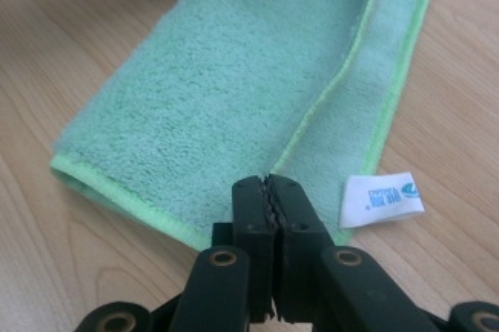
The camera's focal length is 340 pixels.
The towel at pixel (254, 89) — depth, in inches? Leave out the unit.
6.7
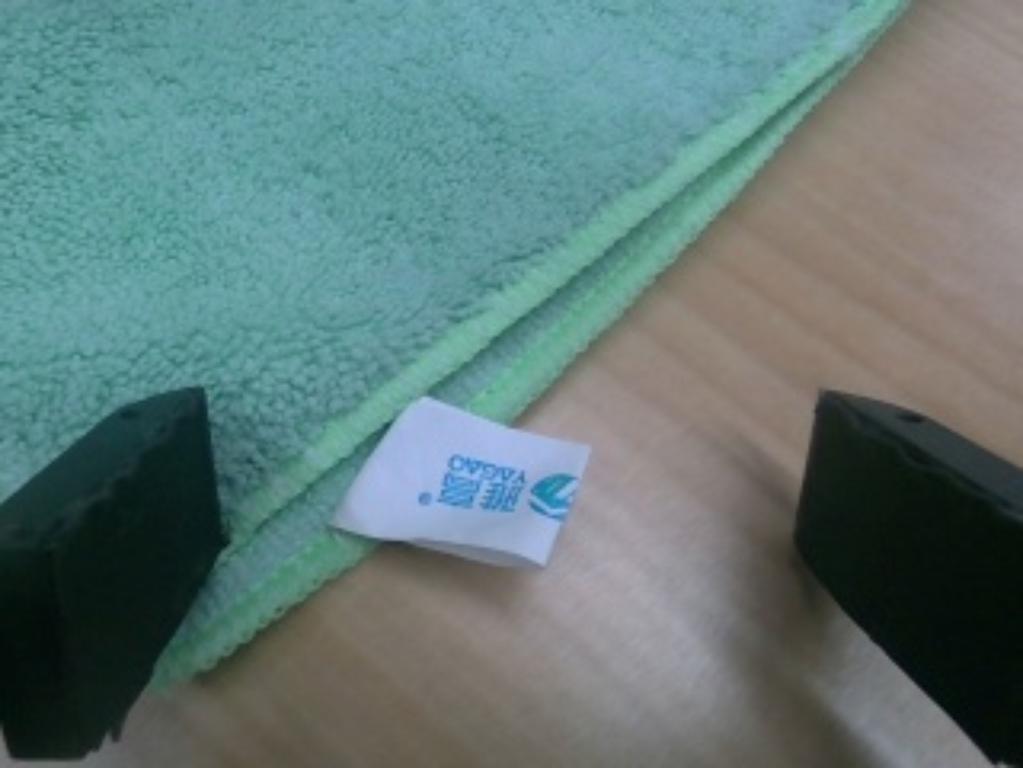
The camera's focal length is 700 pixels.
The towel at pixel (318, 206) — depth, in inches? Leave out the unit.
4.4
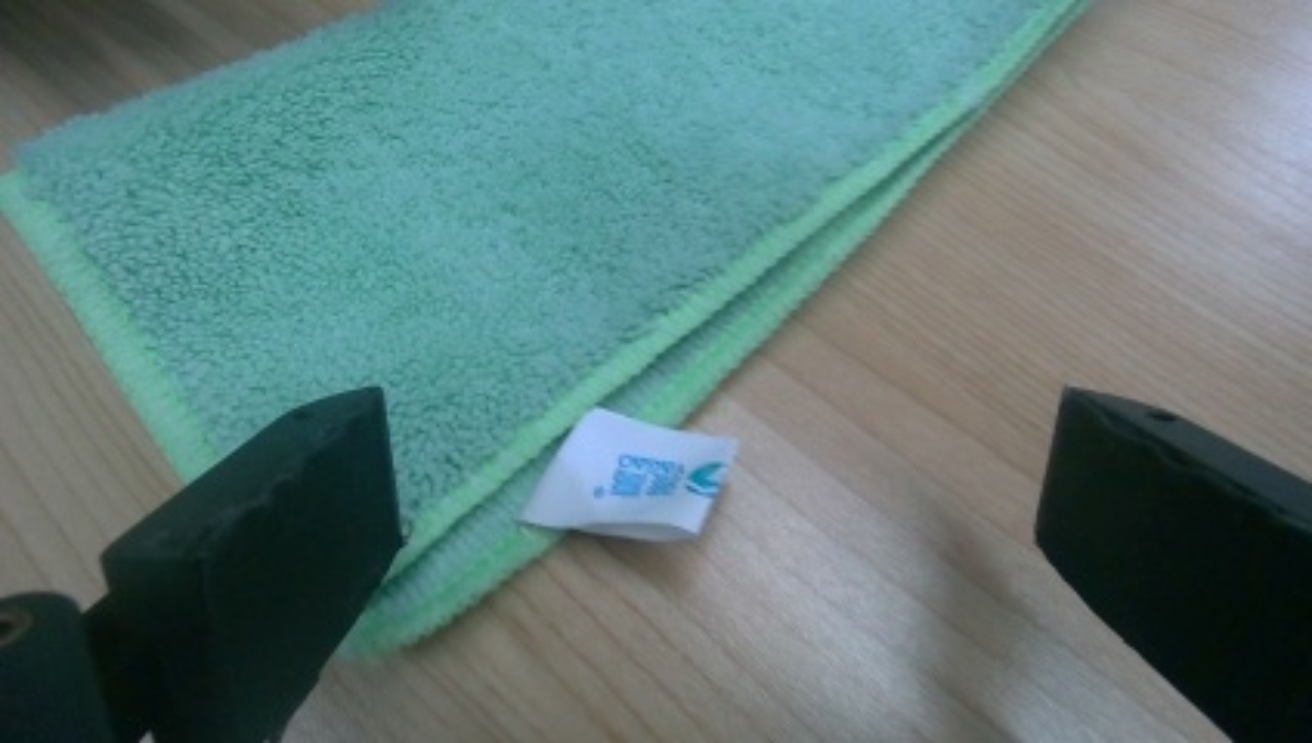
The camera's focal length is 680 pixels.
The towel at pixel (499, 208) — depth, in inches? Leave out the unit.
5.4
